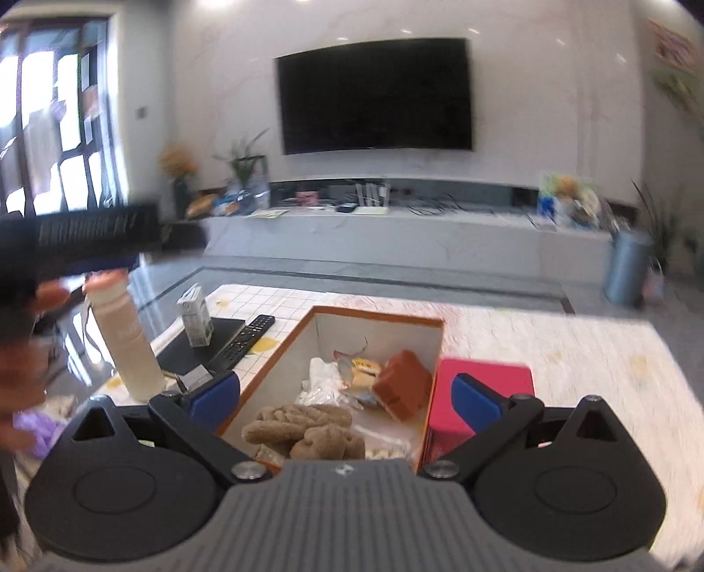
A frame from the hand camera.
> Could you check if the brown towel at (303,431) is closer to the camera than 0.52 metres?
Yes
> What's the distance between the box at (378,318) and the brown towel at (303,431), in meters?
Approx. 0.24 metres
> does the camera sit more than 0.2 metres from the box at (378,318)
Yes
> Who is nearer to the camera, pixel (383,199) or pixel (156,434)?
Pixel (156,434)
